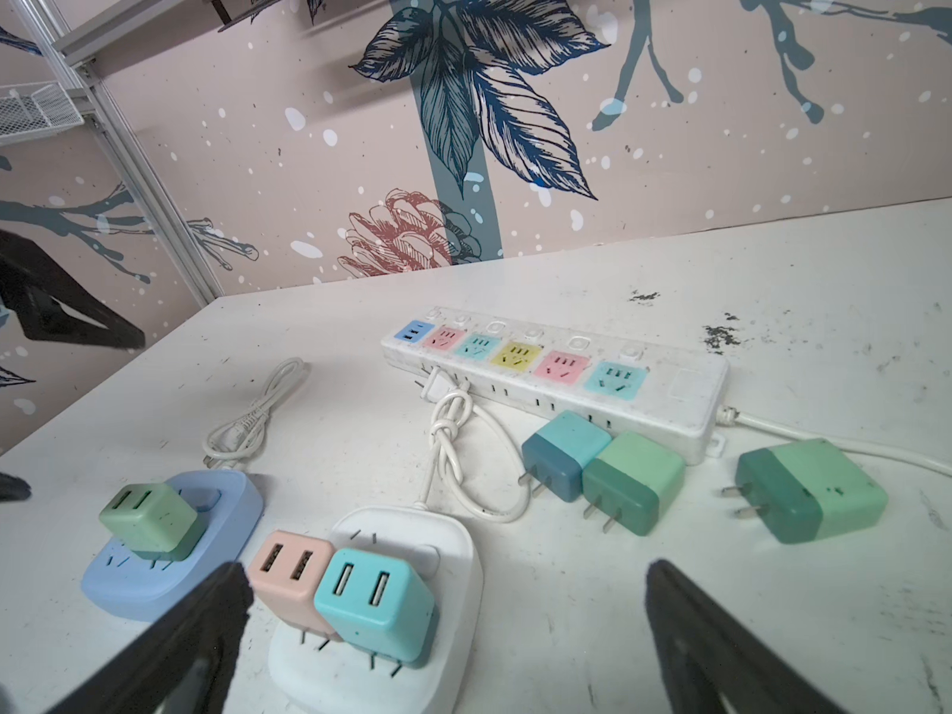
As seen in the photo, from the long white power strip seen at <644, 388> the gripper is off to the left.
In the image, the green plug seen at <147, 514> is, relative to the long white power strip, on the left.
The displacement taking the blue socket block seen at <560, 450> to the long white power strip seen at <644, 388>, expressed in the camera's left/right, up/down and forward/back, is 62 millimetres to the right, 36 millimetres up and 17 millimetres forward.
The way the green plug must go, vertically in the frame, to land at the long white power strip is up.
